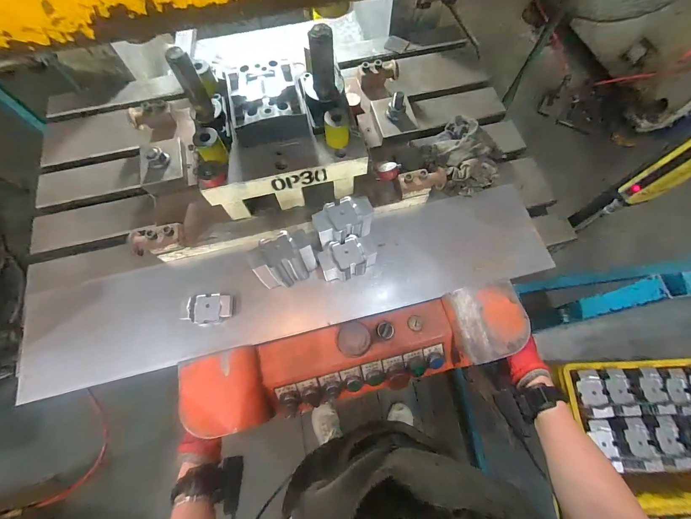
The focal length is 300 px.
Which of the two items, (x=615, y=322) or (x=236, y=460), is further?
(x=615, y=322)

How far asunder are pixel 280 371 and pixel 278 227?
0.267m

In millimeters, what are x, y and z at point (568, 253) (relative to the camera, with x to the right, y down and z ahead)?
(1070, -27, 1458)

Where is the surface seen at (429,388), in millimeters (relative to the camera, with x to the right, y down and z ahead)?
(355, 540, 1276)

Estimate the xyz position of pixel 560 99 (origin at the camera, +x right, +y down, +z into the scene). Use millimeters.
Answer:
(1321, -984, 1871)

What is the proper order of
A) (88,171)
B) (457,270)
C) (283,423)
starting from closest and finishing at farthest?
(457,270) → (88,171) → (283,423)

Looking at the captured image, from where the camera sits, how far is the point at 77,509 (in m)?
1.159

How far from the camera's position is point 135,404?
142.7 cm

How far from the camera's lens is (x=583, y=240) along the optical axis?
1381 mm

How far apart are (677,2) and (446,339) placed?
2.114 meters

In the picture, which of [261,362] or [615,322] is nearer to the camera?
[261,362]

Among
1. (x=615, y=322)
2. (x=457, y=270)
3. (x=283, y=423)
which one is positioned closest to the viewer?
(x=457, y=270)

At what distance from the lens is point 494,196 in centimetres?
64.4

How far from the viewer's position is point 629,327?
2.613 ft

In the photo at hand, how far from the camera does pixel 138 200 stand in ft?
2.115

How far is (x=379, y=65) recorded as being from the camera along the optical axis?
693 millimetres

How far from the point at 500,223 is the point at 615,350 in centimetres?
55.2

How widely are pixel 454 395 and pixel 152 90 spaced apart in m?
1.455

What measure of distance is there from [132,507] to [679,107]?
126.09 inches

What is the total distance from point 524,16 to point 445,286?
242.2 cm

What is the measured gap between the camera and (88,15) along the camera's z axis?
16.8cm

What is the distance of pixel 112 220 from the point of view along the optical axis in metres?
0.619
